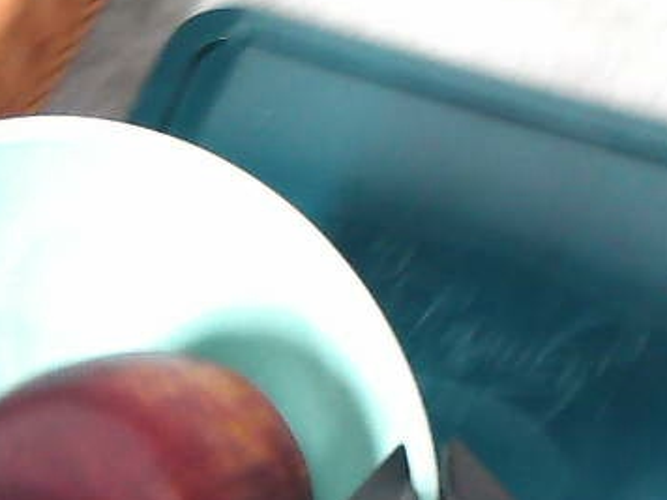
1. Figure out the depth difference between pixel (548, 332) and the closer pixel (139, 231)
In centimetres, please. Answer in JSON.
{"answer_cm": 6.9}
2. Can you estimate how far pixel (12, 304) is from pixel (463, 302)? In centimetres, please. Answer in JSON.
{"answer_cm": 12.1}
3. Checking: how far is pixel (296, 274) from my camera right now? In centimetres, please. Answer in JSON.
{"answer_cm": 15.6}
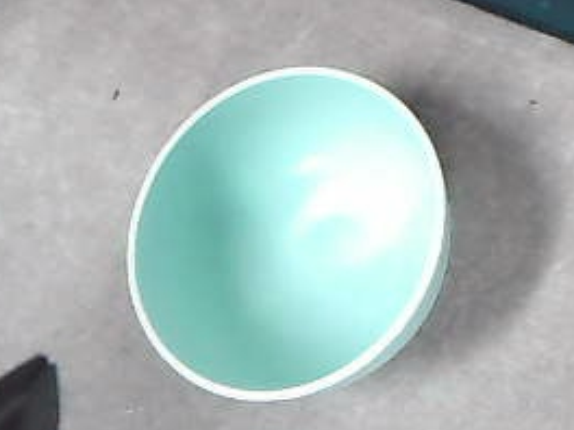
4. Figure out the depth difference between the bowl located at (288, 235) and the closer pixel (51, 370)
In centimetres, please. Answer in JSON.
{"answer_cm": 27.2}
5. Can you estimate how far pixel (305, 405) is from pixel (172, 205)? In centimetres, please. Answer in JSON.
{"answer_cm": 9.2}
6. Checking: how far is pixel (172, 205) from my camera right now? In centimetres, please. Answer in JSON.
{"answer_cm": 38.3}
